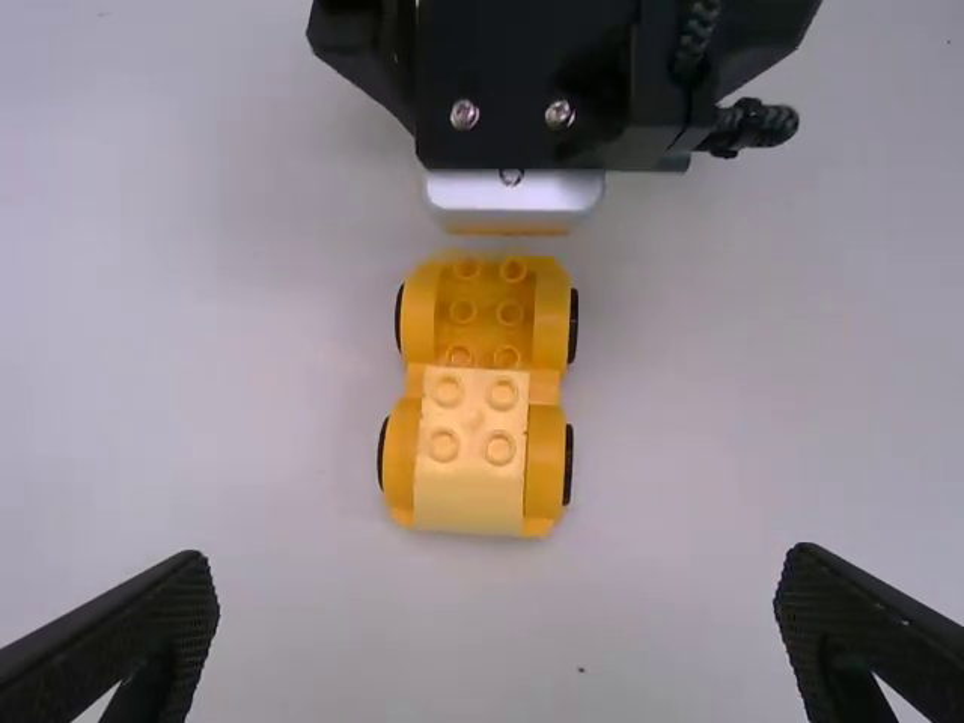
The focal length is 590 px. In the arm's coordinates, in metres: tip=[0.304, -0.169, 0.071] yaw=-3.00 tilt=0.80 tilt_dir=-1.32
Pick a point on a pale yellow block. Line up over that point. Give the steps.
Pale yellow block: pixel (470, 452)
Going straight down, the gripper lands at: (535, 576)
Offset right in the image ≈ -0.015 m
Offset up in the image ≈ 0.034 m
Image right, in the arm's axes = (cos(yaw), sin(yaw)) = (cos(-3.00), sin(-3.00)) = (-0.990, -0.141)
Image up, in the arm's axes = (-sin(yaw), cos(yaw)) = (0.141, -0.990)
Move = offset right × image right + offset up × image up = -0.015 × (-0.990, -0.141) + 0.034 × (0.141, -0.990) = (0.020, -0.032) m
Goal = tip + move = (0.304, -0.169) + (0.020, -0.032) = (0.324, -0.201) m
Distance to move = √(0.020² + (-0.032)²) = 0.038 m
Lined up to begin with (within 0.02 m)? 0.038 ≥ 0.02, so no
